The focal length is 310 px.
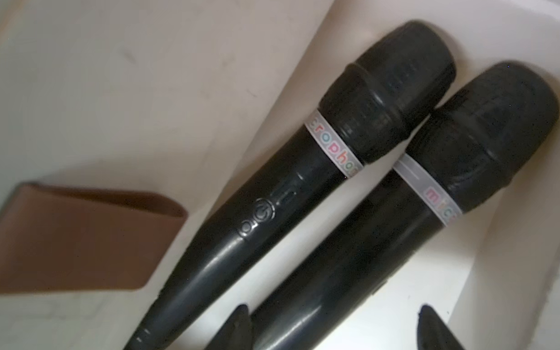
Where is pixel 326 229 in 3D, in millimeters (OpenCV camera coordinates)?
(29, 29, 180)

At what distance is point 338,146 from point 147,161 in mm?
82

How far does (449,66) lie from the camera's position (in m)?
0.13

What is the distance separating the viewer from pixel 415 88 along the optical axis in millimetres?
129

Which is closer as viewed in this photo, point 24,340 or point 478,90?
point 24,340

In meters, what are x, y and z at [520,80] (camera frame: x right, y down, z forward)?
(0.103, -0.038, 0.113)

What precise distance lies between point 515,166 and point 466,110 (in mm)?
30

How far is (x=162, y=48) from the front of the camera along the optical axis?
0.250 feet

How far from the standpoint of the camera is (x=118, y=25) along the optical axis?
0.221ft

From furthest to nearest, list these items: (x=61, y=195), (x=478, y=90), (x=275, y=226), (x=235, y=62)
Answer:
(x=275, y=226)
(x=478, y=90)
(x=235, y=62)
(x=61, y=195)

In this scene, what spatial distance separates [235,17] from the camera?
8.7 cm

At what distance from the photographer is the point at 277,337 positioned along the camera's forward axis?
15.1 cm

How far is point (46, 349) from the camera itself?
0.317 ft

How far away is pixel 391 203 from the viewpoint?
0.14 m

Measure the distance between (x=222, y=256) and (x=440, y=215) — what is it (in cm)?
10.4

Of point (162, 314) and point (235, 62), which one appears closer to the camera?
point (235, 62)

